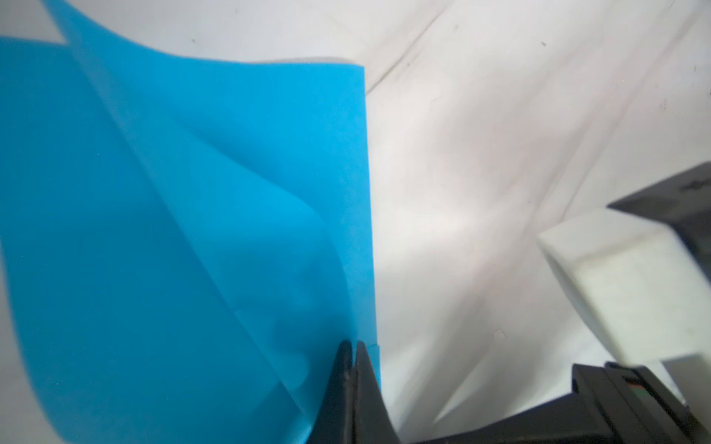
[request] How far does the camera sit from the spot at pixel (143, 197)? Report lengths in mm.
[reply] 72 mm.
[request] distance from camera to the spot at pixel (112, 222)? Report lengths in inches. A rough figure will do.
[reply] 3 in.
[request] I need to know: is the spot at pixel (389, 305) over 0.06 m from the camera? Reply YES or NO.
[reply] YES.
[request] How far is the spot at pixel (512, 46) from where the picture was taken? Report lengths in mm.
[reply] 121 mm.
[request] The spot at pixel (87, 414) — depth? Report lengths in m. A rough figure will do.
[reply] 0.07 m.
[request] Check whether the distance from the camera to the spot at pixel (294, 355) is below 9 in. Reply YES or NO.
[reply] YES.
